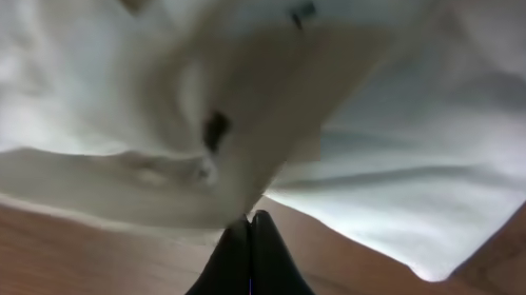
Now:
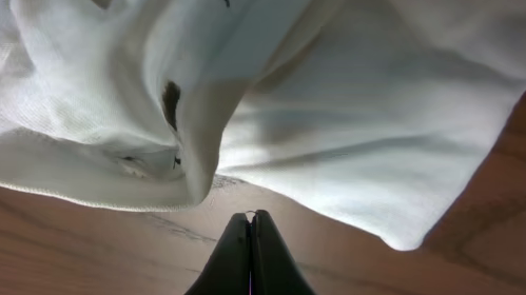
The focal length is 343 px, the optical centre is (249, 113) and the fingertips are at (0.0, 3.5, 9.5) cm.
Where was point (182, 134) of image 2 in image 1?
[224, 160]
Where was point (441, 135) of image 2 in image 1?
[489, 167]
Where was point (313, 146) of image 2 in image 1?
[349, 170]
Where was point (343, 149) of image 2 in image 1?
[384, 176]
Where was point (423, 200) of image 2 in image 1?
[460, 234]
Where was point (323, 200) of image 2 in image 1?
[352, 225]
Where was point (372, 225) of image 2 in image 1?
[402, 255]
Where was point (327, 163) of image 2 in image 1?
[361, 188]
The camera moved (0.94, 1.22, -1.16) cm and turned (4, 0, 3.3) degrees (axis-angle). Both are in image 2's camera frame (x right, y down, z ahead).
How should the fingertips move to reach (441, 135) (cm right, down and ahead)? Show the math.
In image 1: (489, 167)
Lens distortion: small
Without the rotation = (489, 167) rotated by (-4, 0, -3.3) degrees = (495, 178)
Disparity in x = 495 − 441 = 54 px
Pixels from centre = 495 − 249 = 246 px
Depth = (focal length × move right − pixels from centre × move ahead) ÷ disparity = (343 × 0.94 − 246 × (-1.16)) ÷ 54 = (322.42 − (-285.36)) ÷ 54 = 607.78 ÷ 54 = 11.3 cm
Right of the camera = (x − centre x) × depth ÷ focal length = (441 − 249) × 11.3 ÷ 343 = 6.3 cm
Down from the camera = (y − centre y) × depth ÷ focal length = (135 − 113) × 11.3 ÷ 343 = 0.7 cm
Offset = (right, down, depth) − fingertips = (6.3, 0.7, 11.3) − (0.0, 3.5, 9.5) = (6.3, -2.8, 1.8) cm
Would the fingertips close on that exact spot? no
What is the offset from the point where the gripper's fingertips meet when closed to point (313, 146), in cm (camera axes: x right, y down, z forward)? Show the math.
In image 1: (349, 170)
Lens distortion: small
Without the rotation = (349, 170) rotated by (-4, 0, -3.3) degrees = (354, 189)
Disparity in y = 189 − 146 = 43 px
Pixels from centre = 189 − 113 = 76 px
Depth = (focal length × move down − pixels from centre × move ahead) ÷ disparity = (343 × 1.22 − 76 × (-1.16)) ÷ 43 = (418.46 − (-88.16)) ÷ 43 = 506.62 ÷ 43 = 11.8 cm
Right of the camera = (x − centre x) × depth ÷ focal length = (313 − 249) × 11.8 ÷ 343 = 2.2 cm
Down from the camera = (y − centre y) × depth ÷ focal length = (146 − 113) × 11.8 ÷ 343 = 1.1 cm
Offset = (right, down, depth) − fingertips = (2.2, 1.1, 11.8) − (0.0, 3.5, 9.5) = (2.2, -2.4, 2.3) cm
Would the fingertips close on that exact spot? no
